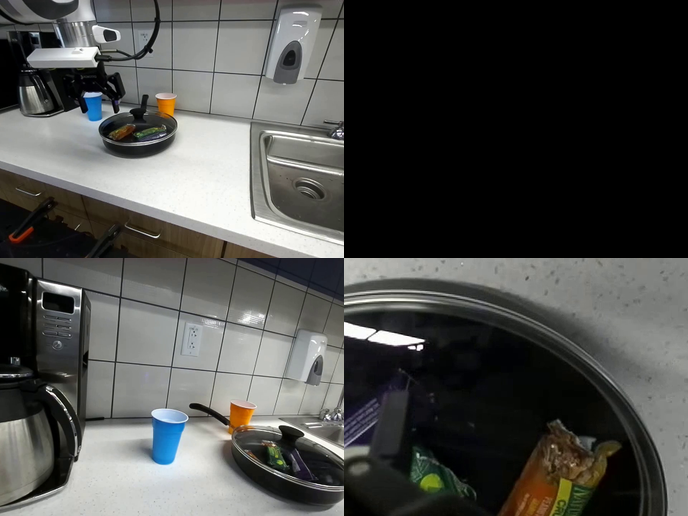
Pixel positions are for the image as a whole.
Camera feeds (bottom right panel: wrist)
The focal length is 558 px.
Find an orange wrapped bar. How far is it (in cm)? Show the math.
Location: (548, 492)
Endpoints: (526, 464), (588, 499)
Size in pixels = sqrt((588 - 526)**2 + (499 - 464)**2) = 71 px
Physical size ~ 4.1 cm
Depth = focal length * physical size / size in pixels = 558 * 4.1 / 71 = 32.2 cm
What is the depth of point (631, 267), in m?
0.31
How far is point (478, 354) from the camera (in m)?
0.32
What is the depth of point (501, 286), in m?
0.31
